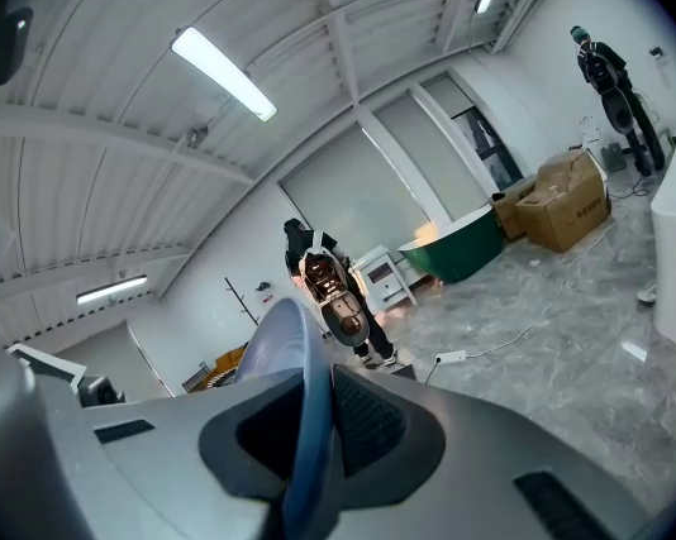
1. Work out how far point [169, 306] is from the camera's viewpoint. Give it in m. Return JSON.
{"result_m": 3.67}
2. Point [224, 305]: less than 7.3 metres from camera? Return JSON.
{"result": true}
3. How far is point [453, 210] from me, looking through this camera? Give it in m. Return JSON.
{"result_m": 2.55}
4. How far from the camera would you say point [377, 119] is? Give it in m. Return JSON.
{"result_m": 2.53}
